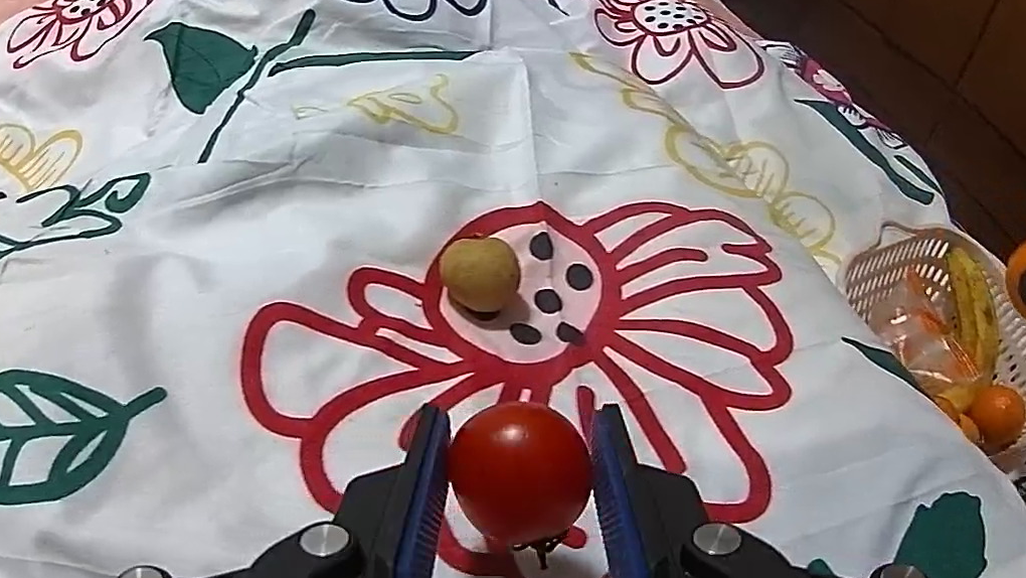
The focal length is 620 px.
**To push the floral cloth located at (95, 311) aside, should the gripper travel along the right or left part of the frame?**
left

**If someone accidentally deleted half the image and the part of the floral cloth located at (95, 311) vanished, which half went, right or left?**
left

